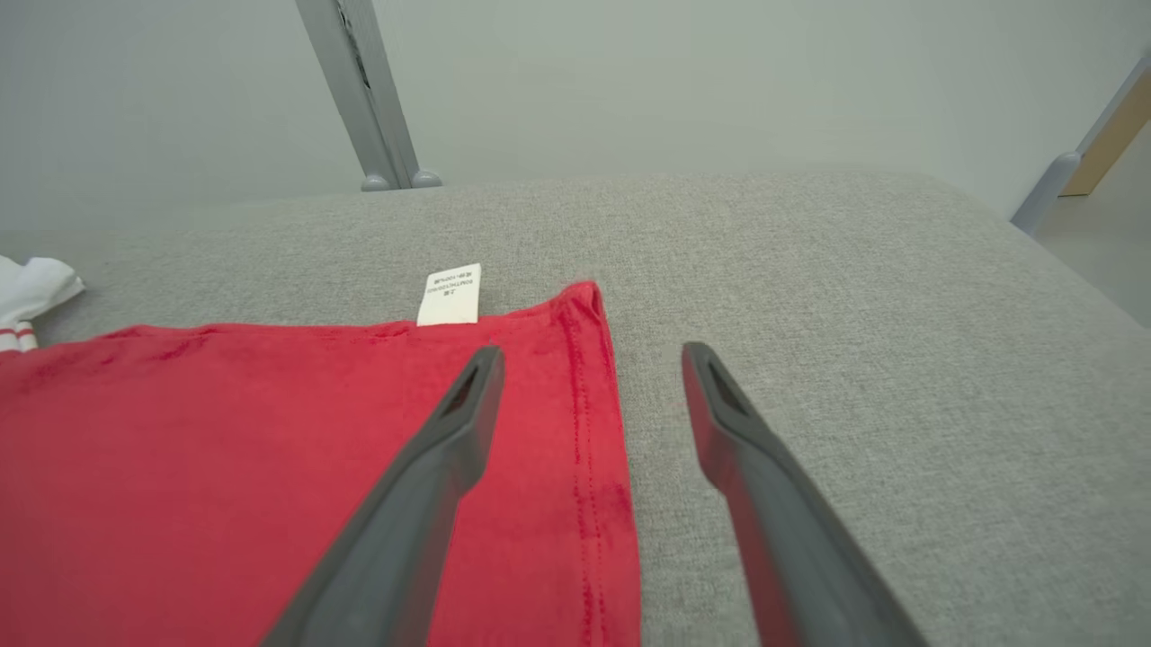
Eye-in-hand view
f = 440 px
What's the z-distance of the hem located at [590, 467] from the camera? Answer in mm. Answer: Maybe 153 mm.
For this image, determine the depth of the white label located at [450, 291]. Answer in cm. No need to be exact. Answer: Maybe 20 cm.
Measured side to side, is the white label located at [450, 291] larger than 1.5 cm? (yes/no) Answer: yes
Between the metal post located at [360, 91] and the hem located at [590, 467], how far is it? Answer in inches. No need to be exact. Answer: My estimate is 22 in.
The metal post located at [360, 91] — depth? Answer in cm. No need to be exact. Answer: The metal post located at [360, 91] sits about 52 cm away.
